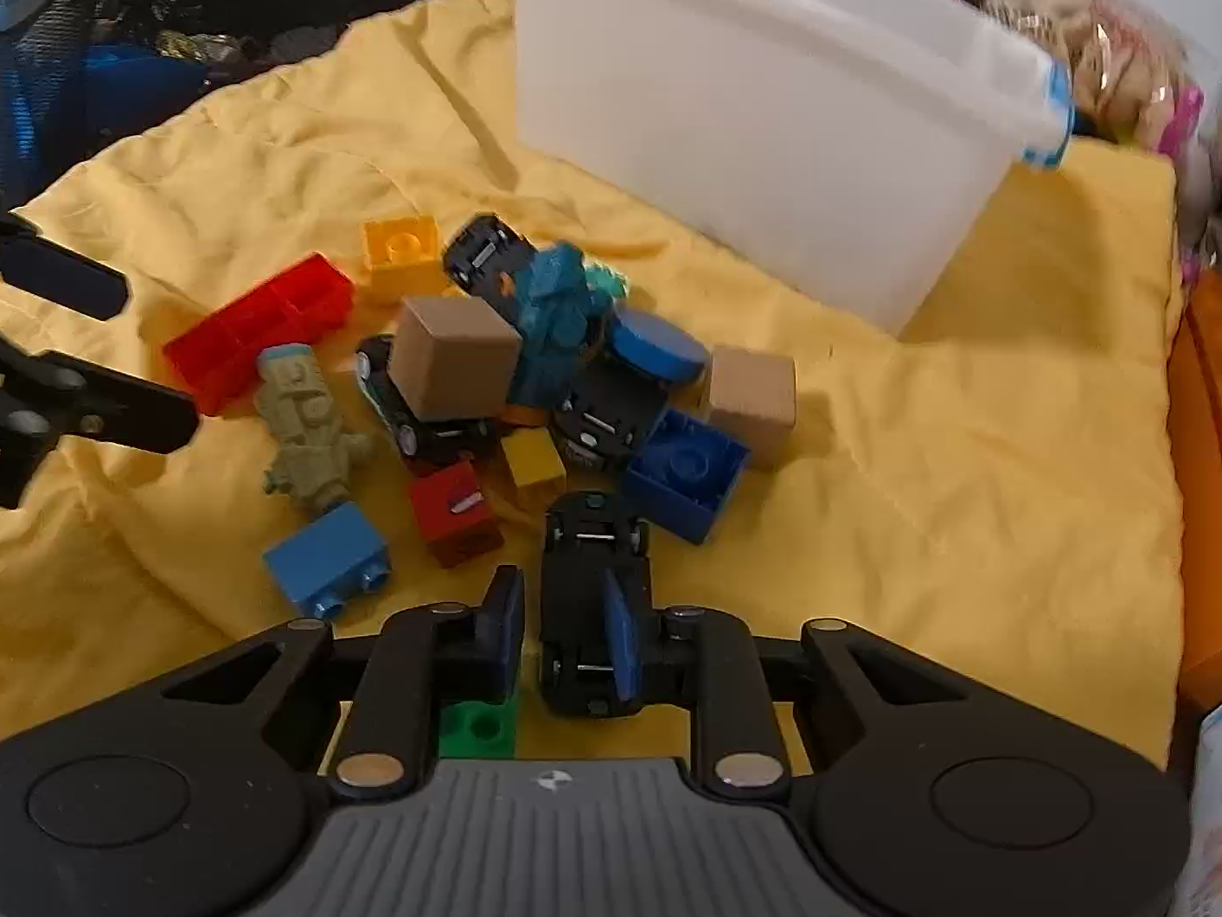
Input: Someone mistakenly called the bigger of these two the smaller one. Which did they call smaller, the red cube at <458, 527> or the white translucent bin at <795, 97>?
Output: the white translucent bin
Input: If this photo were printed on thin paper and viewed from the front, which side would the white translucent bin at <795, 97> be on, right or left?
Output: right
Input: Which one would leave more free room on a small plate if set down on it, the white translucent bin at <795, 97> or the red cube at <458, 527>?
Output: the red cube
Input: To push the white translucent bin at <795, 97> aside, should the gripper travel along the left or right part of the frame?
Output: right
